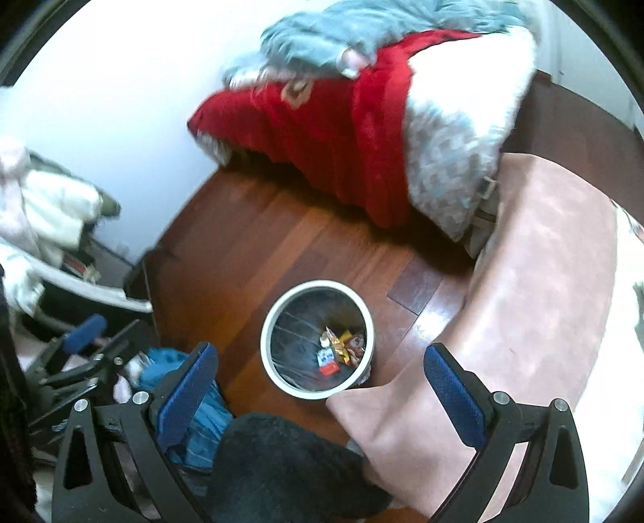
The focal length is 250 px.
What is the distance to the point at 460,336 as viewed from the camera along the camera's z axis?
24.9 cm

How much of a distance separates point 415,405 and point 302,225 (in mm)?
894

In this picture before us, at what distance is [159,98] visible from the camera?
95.4 centimetres

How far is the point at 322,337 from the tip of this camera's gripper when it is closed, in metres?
0.611

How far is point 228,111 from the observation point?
3.072ft

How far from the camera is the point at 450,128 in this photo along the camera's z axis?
14.86 inches

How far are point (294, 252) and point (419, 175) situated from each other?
0.584 m

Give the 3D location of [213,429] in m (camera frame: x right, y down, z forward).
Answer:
(-0.323, 0.471, 0.596)

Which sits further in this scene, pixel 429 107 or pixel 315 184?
pixel 315 184

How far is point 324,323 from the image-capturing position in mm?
678

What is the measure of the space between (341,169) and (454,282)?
494mm

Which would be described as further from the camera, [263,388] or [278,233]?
[278,233]

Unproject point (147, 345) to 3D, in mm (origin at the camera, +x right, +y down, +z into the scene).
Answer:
(-107, 44, 123)

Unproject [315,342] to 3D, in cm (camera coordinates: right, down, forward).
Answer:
(-1.3, 19.7, 70.7)

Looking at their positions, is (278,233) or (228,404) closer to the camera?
(228,404)

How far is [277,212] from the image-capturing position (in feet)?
3.716

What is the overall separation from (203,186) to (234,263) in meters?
0.808

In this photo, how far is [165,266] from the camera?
1353 millimetres

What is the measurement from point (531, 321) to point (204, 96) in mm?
1802

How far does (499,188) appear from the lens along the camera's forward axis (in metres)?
0.394

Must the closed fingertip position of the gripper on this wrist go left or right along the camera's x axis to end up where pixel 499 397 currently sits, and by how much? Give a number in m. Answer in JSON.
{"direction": "right", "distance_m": 0.060}

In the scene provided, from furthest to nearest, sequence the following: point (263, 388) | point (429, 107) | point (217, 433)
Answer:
point (263, 388)
point (217, 433)
point (429, 107)

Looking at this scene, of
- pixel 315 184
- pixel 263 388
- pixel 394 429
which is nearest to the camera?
pixel 394 429

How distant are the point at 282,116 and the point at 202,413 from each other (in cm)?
99.4

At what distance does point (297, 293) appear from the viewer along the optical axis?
562 millimetres

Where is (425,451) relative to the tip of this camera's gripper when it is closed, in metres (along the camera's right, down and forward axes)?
(0.113, 0.154, 0.071)

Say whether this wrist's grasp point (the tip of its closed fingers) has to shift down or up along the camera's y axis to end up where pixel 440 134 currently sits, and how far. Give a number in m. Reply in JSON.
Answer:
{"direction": "up", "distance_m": 0.320}
